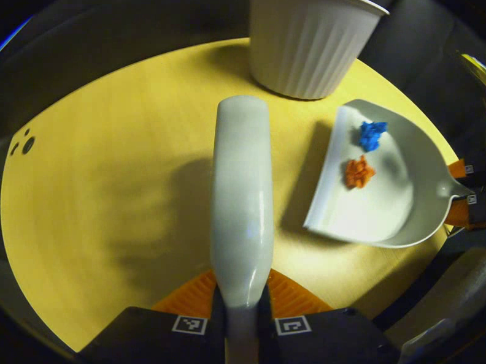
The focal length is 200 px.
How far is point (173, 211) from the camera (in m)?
0.212
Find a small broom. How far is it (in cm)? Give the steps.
Location: (242, 188)
Edge pixels: (210, 246), (273, 246)
Apparent span = 273 - 210 = 63 px
Physical span: about 3.3 cm
Distance = focal length * physical span / apparent span = 200 * 3.3 / 63 = 10.5 cm
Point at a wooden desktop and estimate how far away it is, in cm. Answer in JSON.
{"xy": [110, 200], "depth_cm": 21.3}
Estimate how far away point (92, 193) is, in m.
0.214
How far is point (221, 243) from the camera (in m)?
0.094
